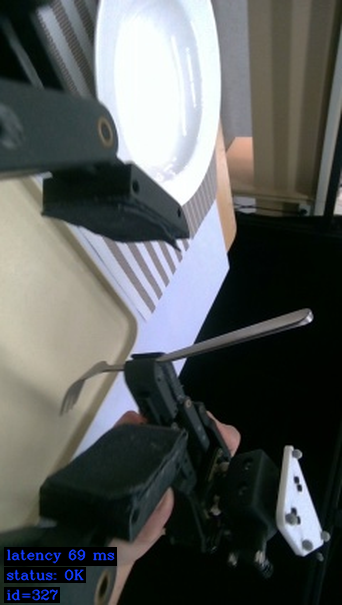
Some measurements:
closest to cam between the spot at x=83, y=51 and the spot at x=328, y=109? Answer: spot at x=83, y=51
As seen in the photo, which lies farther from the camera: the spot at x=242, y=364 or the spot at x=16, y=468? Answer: spot at x=242, y=364
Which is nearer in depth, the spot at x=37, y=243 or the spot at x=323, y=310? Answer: spot at x=37, y=243
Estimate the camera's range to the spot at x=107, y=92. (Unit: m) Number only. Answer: 0.229
